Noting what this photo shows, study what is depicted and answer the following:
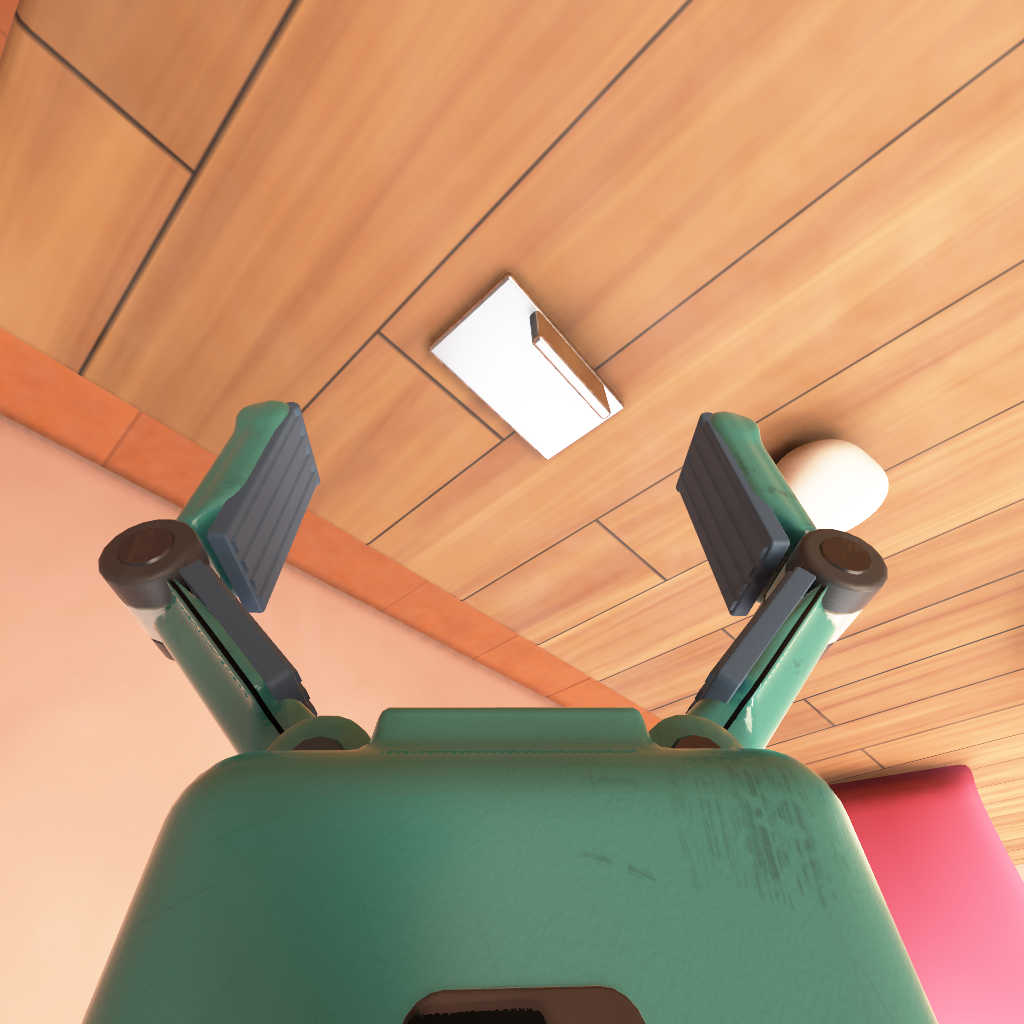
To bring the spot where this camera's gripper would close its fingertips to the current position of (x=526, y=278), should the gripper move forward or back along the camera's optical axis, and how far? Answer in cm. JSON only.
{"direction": "forward", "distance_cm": 10.5}

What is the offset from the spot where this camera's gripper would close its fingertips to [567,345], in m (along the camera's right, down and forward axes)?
(0.029, -0.063, 0.117)

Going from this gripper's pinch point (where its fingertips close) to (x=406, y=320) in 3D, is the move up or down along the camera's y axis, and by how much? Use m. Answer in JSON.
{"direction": "up", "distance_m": 0.075}

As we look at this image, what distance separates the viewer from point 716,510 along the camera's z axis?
0.396 feet

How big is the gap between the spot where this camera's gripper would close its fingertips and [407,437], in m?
0.177

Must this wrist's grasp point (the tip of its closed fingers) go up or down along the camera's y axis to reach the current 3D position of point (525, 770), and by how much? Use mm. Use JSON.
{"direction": "down", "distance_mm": 44}

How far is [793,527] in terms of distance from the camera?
0.334ft

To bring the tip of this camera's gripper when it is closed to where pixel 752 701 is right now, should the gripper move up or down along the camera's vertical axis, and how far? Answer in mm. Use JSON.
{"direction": "down", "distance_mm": 46}

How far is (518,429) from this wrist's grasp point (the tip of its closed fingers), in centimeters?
15.9

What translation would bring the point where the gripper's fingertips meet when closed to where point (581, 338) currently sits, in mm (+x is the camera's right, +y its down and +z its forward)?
(37, -69, 126)

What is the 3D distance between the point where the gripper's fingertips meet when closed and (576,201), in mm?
144

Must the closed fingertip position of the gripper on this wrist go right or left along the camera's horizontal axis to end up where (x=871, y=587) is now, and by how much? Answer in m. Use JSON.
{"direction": "right", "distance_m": 0.064}

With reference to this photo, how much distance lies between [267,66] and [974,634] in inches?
24.51

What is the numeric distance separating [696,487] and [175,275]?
0.246 m

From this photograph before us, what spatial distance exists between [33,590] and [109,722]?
0.292 metres

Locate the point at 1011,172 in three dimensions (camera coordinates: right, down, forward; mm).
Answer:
(205, -139, 215)

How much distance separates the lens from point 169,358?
0.868 feet

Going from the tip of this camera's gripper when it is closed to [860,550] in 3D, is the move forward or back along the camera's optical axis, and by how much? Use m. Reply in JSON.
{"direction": "back", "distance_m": 0.040}

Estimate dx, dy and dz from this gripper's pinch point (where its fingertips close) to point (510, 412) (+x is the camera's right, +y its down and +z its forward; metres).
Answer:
(0.002, -0.037, 0.148)

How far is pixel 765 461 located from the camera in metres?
0.115
